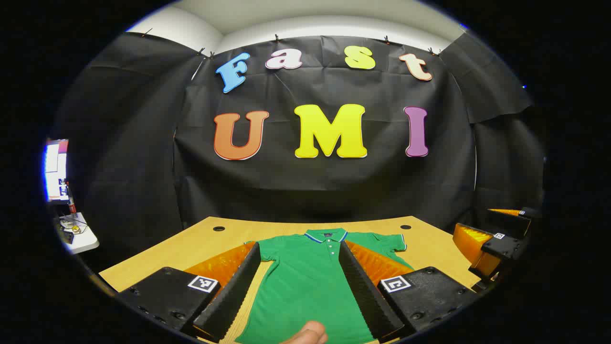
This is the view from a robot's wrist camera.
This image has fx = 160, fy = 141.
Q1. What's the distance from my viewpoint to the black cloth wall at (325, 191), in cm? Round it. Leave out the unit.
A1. 71

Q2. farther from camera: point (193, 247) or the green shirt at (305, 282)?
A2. point (193, 247)

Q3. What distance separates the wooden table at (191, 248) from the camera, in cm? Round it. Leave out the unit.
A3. 36

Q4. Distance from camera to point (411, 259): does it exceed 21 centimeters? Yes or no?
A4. Yes.

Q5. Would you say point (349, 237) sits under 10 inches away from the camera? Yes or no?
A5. No.

